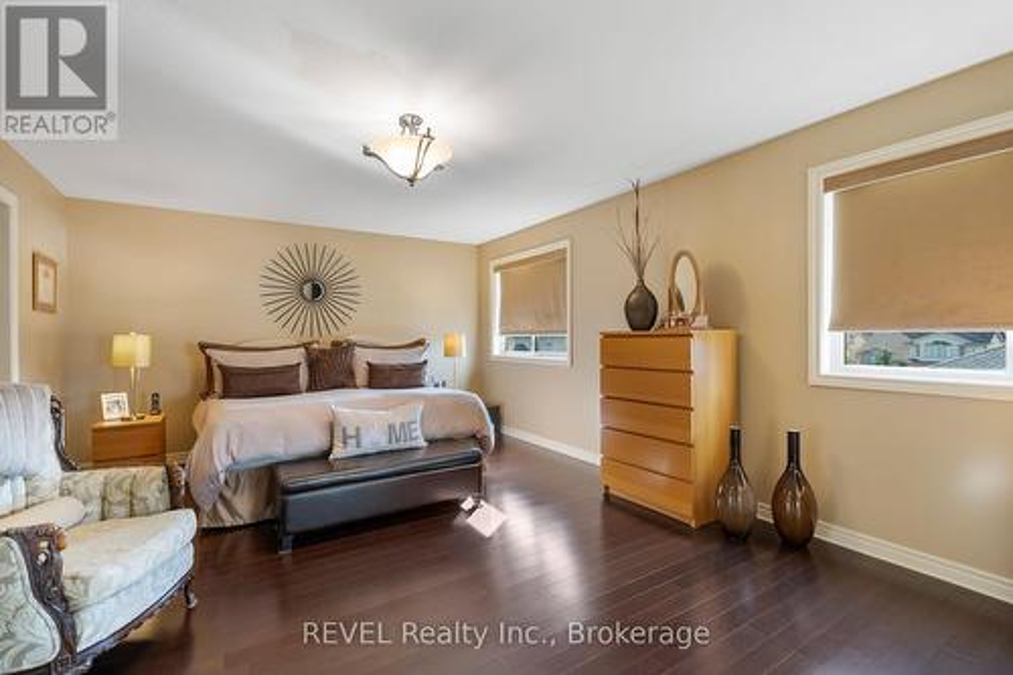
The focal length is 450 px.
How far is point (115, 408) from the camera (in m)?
3.498
